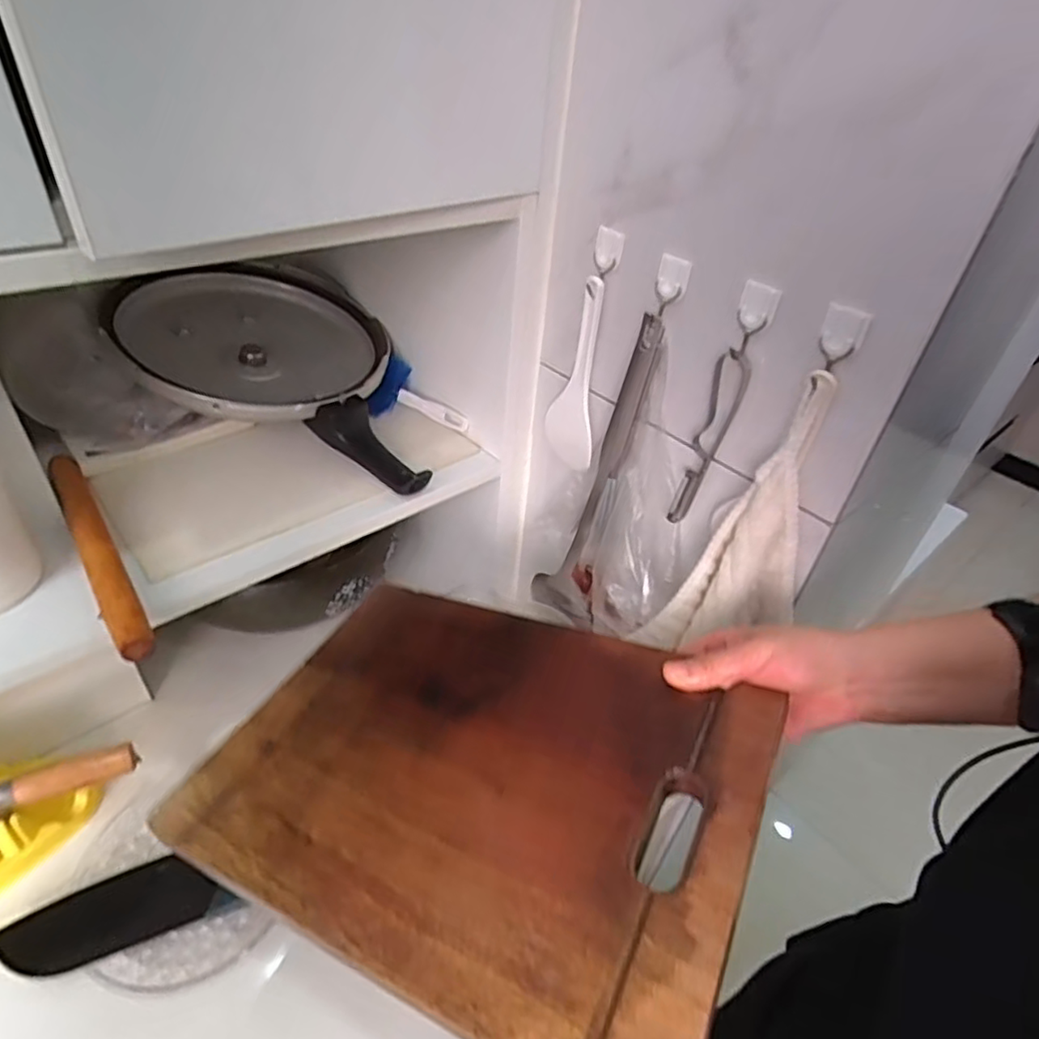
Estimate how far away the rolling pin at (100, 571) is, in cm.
52.4
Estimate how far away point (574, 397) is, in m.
0.590
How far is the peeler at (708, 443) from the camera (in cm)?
51.7
